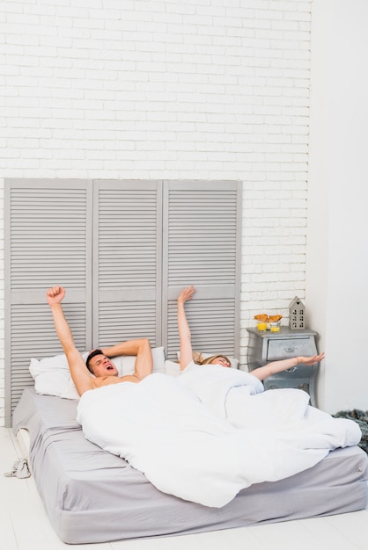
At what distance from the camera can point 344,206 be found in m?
5.45

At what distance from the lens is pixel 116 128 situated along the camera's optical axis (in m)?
5.35

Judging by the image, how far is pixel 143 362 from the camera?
17.0 ft

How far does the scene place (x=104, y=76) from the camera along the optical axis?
17.4ft

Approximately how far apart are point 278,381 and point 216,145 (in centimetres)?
177

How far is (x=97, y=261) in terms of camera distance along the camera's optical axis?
17.6ft

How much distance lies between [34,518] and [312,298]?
2847 mm

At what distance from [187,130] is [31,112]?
1.11 m

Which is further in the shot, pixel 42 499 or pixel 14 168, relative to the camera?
pixel 14 168

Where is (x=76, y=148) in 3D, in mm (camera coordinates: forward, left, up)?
(5285, 744, 872)

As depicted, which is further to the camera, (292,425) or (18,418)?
(18,418)

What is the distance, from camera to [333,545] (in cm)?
343

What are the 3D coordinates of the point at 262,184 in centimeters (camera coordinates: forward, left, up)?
(573, -59, 68)

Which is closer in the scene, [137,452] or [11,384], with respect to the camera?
[137,452]

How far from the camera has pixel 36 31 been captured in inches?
203

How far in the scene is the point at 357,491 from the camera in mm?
3857

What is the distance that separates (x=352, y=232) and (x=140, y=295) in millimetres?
1583

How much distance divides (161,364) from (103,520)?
6.59 ft

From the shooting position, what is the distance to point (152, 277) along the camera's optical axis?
18.1 feet

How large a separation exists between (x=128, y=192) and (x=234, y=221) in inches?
32.9

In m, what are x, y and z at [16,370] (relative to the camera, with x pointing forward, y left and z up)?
(5.27, 1.15, -0.66)
